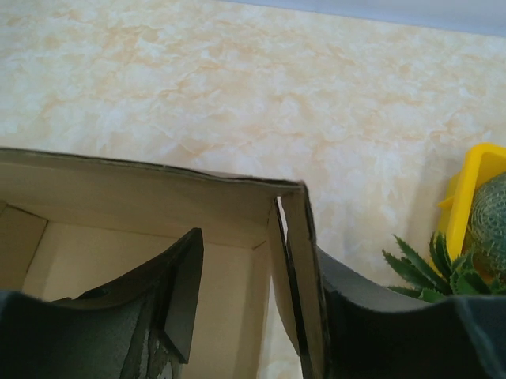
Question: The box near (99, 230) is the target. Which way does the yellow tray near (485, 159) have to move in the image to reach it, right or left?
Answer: left

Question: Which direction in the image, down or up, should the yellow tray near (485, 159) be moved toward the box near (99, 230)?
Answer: down

